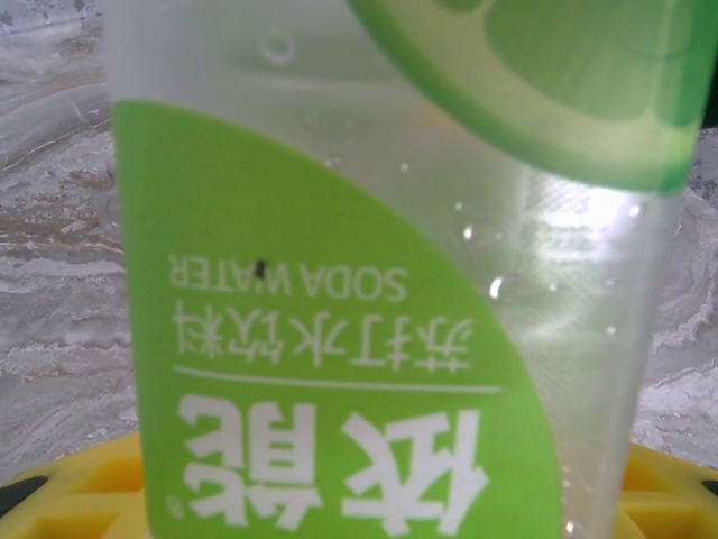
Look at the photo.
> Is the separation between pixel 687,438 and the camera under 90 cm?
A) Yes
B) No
A)
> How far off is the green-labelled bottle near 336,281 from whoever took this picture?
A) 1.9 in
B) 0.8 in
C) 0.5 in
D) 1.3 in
A)
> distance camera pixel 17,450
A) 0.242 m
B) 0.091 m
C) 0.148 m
A)
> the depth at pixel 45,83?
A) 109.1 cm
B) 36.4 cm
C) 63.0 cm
B)
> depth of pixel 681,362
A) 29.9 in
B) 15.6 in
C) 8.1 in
B)
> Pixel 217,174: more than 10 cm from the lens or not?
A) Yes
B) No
B)
